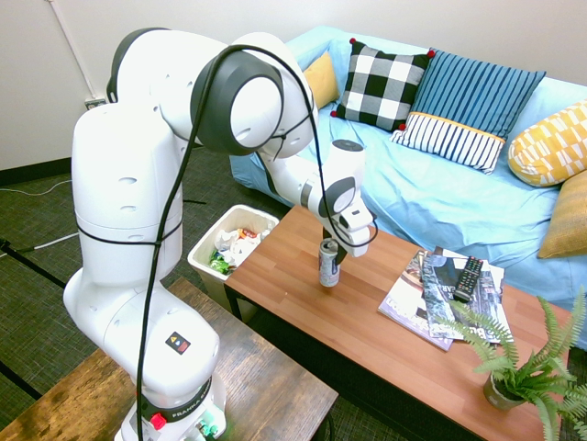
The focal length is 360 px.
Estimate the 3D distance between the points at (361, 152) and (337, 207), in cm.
12.9
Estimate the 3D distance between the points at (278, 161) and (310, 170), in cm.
7.0
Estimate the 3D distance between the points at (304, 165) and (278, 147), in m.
0.222
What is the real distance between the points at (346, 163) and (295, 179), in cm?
10.8
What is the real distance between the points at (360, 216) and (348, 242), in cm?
7.4
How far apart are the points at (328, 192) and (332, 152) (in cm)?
9.7
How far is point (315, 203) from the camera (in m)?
0.727
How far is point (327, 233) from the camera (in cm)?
95.9
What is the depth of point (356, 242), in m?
0.828
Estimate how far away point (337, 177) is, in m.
0.727
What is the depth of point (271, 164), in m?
0.715
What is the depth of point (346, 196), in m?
0.743
